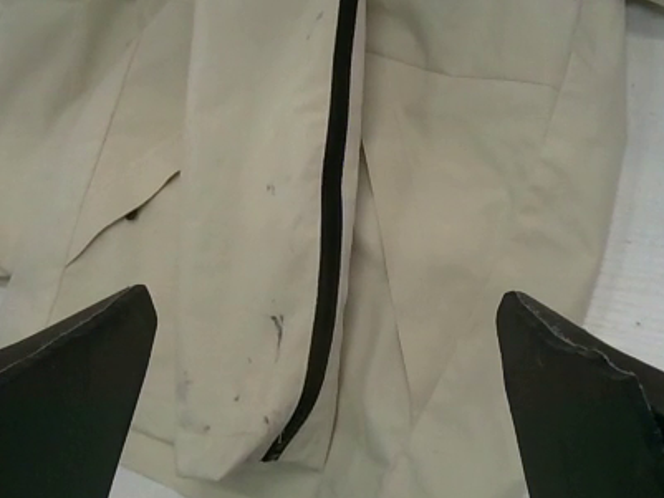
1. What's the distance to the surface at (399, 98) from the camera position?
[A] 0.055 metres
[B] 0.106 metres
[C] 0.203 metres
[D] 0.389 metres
[D]
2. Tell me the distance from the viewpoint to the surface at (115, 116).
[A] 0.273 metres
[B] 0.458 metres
[B]
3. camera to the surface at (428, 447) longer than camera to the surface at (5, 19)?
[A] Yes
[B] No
[B]
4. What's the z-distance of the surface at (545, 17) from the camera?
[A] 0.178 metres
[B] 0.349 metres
[B]
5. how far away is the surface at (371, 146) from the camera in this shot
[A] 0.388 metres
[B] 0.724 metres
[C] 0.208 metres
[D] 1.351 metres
[A]
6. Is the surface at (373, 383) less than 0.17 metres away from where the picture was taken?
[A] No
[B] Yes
[A]
